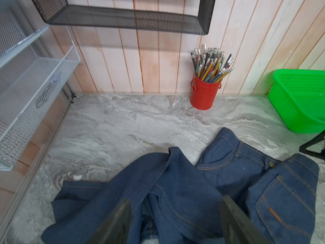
Q: Measure how far the bunched leg fabric seen at (195, 190) is from the gripper's fingertips.
(1) 43.6 centimeters (2) 24.5 centimeters
A: (2)
